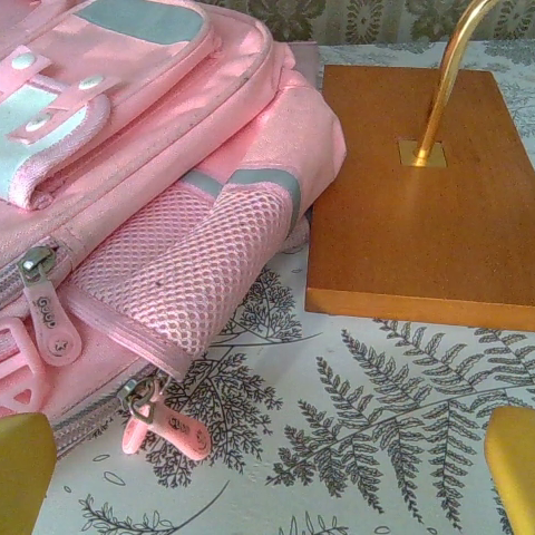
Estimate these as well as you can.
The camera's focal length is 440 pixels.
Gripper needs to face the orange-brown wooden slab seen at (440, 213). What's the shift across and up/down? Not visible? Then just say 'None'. 3.5 inches to the right, 0.1 inches up
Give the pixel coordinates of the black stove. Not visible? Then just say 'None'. None
